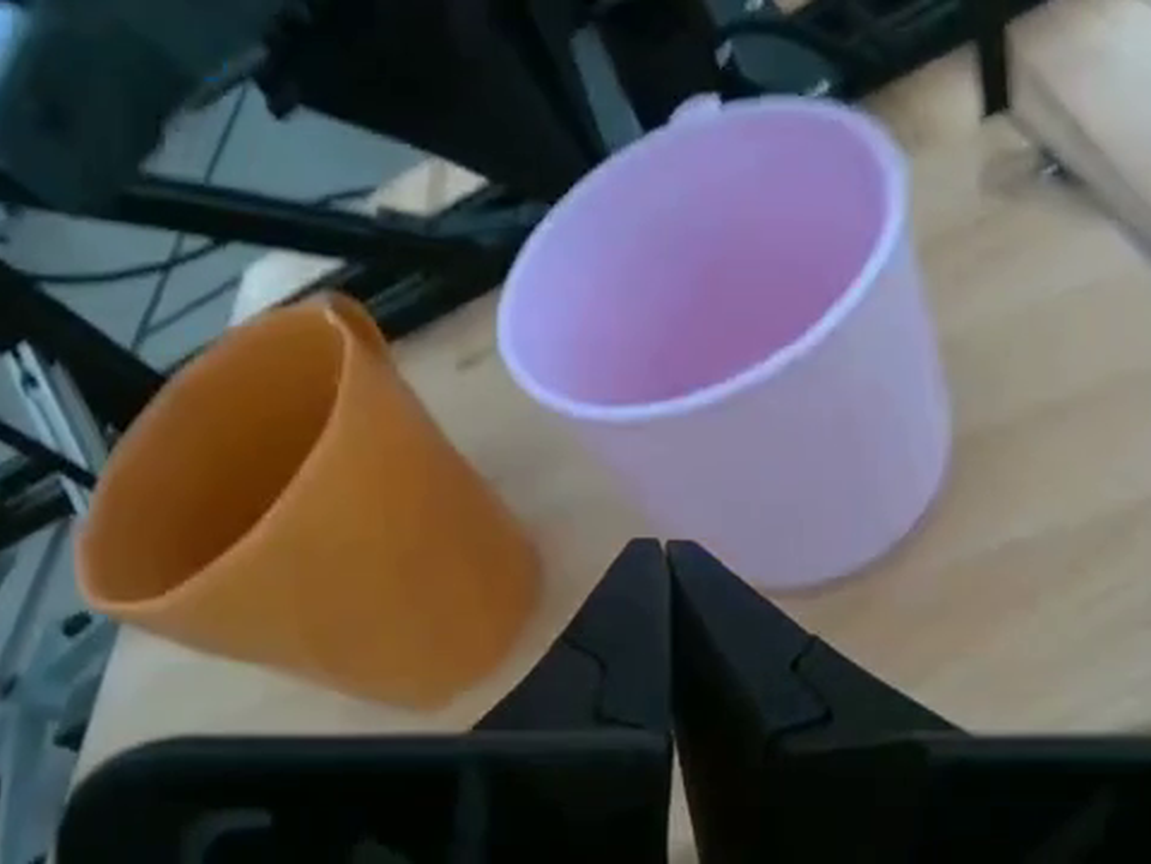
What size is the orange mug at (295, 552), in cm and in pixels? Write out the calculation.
Real span ≈ 10.9 cm
Edge pixels: (171, 380), (406, 705)
Apparent span = √((406 - 171)² + (705 - 380)²) = 401 px
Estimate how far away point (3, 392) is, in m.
0.420
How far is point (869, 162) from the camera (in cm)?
15.8
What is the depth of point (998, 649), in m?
0.171
